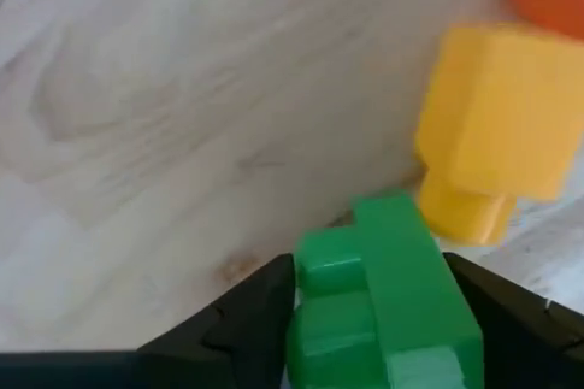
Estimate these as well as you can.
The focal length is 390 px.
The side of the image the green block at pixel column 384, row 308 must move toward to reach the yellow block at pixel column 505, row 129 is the right.
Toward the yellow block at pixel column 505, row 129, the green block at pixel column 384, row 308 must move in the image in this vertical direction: up.
